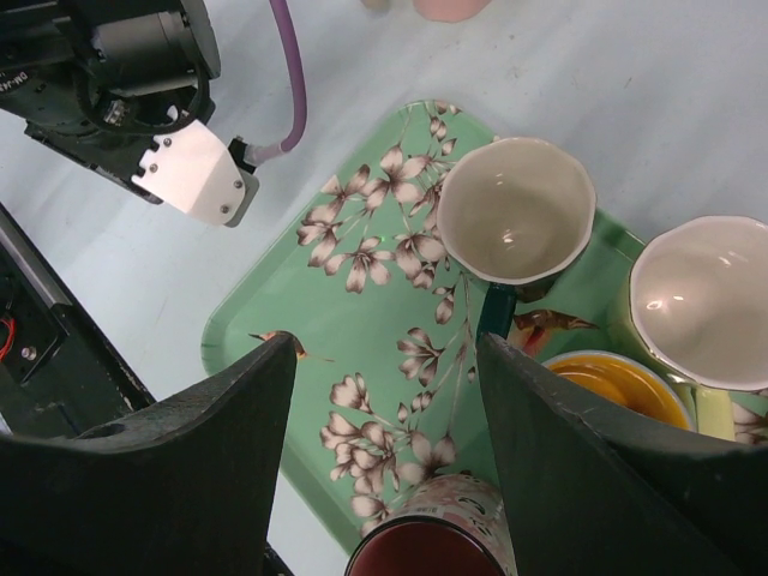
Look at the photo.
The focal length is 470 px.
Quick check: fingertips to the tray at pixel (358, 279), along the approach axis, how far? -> 17.4 cm
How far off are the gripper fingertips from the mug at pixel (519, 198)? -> 20.2 cm
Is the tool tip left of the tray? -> no
